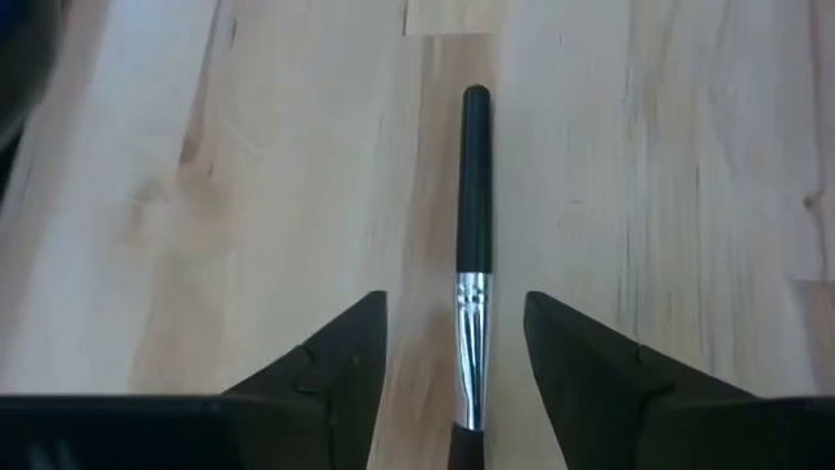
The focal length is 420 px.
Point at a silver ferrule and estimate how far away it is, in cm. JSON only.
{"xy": [474, 281], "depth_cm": 13.9}
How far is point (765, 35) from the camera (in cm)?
13.8
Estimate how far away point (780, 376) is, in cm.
12.0
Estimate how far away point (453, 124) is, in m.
0.16
